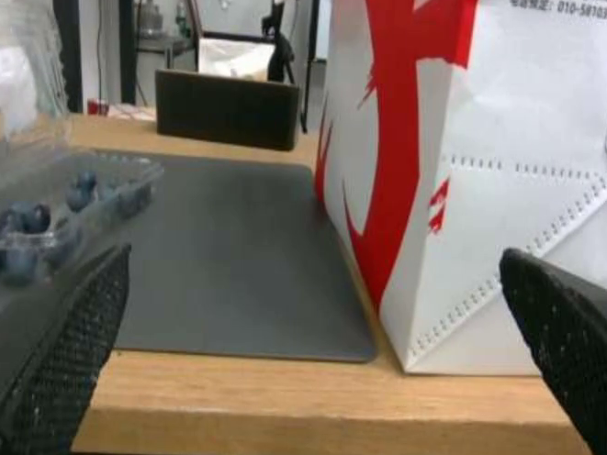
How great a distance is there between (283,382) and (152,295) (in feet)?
0.370

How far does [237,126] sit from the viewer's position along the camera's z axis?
70.4 cm

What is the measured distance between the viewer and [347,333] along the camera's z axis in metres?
0.268

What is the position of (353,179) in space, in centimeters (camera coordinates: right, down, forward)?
(3.4, -2.5, 31.7)

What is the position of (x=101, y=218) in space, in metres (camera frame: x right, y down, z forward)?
(-0.164, -0.005, 0.349)

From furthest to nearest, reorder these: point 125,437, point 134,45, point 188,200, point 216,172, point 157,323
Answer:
point 134,45
point 216,172
point 188,200
point 157,323
point 125,437

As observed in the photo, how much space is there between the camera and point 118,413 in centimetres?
19.6

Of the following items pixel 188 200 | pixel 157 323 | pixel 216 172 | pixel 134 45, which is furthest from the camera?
pixel 134 45

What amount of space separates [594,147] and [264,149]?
20.93 inches

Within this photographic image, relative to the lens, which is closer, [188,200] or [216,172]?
[188,200]

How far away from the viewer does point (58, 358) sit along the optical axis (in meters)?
0.081

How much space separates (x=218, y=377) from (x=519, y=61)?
181 millimetres

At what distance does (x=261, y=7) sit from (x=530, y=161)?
2.562 m

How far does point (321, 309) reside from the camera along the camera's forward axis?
11.45 inches

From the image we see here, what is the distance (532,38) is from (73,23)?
93.0 centimetres

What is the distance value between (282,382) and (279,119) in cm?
50.8

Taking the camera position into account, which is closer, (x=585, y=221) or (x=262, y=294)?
(x=585, y=221)

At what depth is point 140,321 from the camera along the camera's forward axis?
0.259 m

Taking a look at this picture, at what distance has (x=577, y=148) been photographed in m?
0.218

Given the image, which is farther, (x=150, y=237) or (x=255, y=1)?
(x=255, y=1)

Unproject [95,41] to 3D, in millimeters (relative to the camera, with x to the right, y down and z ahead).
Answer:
(-536, -359, 1114)

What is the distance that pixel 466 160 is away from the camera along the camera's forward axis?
213mm

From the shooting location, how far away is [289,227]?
418mm
